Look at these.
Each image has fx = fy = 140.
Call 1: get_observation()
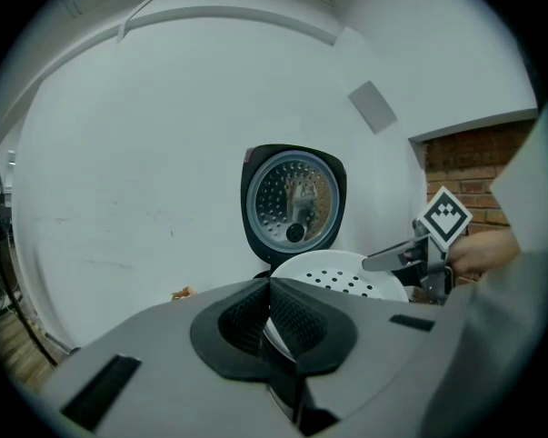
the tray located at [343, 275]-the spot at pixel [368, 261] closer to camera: the spot at pixel [368, 261]
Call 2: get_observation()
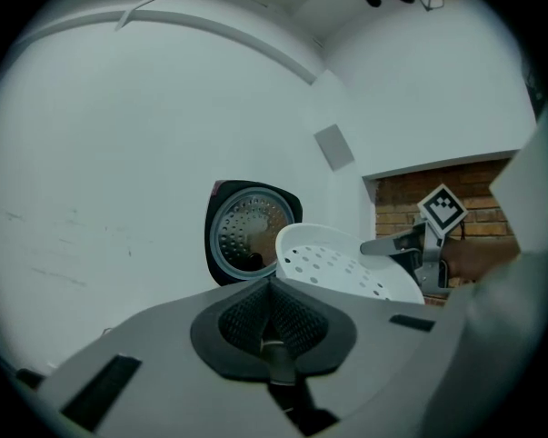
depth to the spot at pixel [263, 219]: 34 cm
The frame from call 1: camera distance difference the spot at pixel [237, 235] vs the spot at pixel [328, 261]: 10 cm
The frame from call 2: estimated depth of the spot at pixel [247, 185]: 30 cm
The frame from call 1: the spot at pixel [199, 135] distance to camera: 33 cm
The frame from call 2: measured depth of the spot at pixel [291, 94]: 59 cm
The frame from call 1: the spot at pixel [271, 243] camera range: 30 cm
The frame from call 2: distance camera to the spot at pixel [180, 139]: 32 cm
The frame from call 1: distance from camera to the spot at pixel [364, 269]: 23 cm
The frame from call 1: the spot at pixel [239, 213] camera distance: 38 cm
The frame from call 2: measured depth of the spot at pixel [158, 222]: 30 cm
